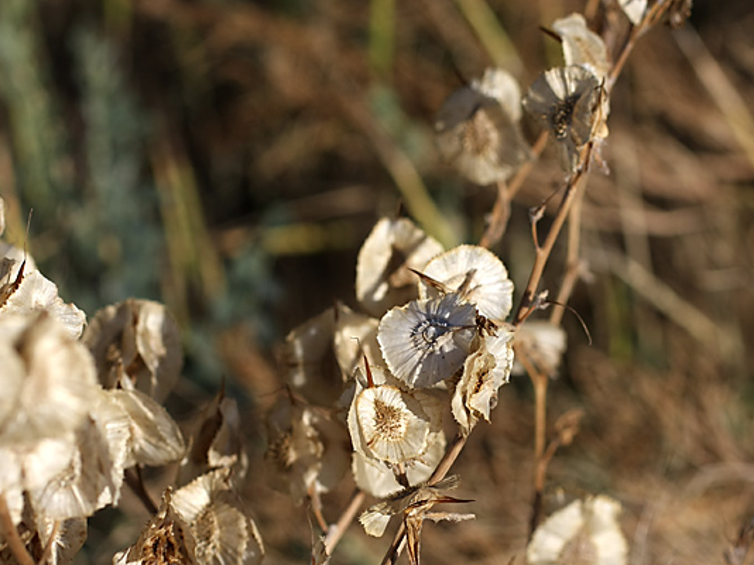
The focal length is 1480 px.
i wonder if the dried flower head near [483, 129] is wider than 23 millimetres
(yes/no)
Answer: No
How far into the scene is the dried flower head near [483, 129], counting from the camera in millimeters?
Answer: About 162 millimetres
